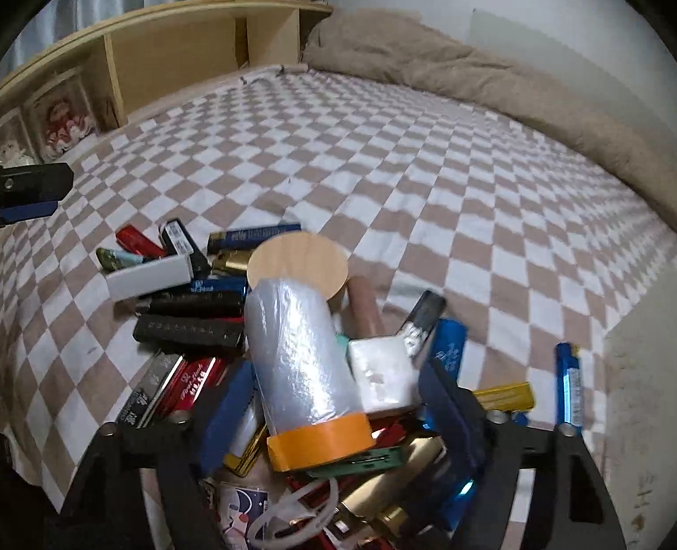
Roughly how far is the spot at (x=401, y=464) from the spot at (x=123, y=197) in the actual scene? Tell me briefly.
Roughly 382 millimetres.

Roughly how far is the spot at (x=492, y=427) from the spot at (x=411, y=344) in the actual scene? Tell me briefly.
Roughly 96 millimetres.

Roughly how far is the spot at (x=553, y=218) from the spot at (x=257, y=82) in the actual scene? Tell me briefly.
Roughly 791 millimetres.

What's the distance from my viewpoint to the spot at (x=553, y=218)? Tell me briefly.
The camera is 279 millimetres from the spot at (x=553, y=218).

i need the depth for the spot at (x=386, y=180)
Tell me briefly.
Around 300 millimetres.

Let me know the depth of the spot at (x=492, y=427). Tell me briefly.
About 63 millimetres from the camera.

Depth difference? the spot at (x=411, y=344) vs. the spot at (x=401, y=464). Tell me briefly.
Around 58 millimetres, I think.

